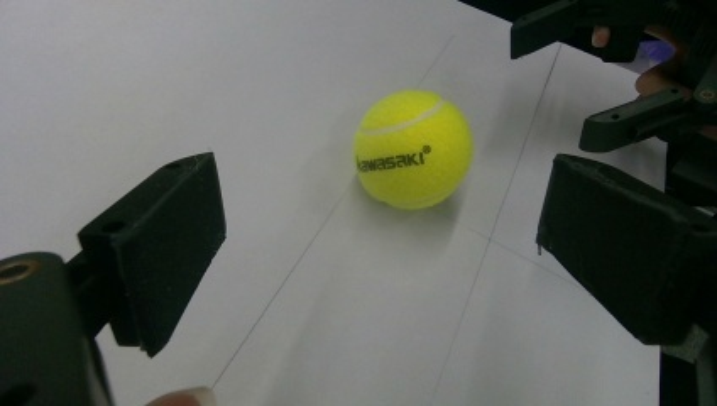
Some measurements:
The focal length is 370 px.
Query: Tell me how wide the yellow tennis ball @ 413,149 is. Answer in centimetres. Round it. Digits only.
Result: 6
